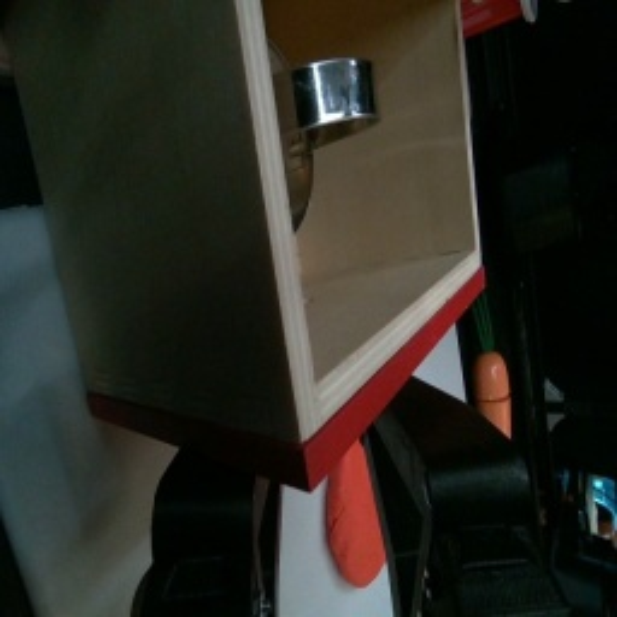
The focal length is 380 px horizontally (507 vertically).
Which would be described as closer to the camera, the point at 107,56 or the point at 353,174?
the point at 107,56

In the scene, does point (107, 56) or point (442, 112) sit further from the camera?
point (442, 112)

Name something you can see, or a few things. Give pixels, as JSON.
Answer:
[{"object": "round metal cutter", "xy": [336, 92]}]

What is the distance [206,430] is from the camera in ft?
0.267

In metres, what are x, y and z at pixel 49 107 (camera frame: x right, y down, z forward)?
(-0.067, -0.039, 0.096)

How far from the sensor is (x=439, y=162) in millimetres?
128

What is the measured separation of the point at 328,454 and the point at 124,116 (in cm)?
6.7

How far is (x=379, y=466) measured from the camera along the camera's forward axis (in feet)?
0.382

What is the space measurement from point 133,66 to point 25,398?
0.079 metres

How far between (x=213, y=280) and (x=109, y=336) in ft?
0.150

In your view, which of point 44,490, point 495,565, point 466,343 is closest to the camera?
point 495,565

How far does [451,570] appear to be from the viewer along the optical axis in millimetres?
68

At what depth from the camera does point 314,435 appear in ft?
0.227

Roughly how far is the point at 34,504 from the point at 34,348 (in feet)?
0.110

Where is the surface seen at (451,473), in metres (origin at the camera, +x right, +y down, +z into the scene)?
(0.028, 0.024, 0.073)

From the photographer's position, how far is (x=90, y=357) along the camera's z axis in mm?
109

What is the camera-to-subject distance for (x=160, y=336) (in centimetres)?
8.5

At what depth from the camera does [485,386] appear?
1.184 ft
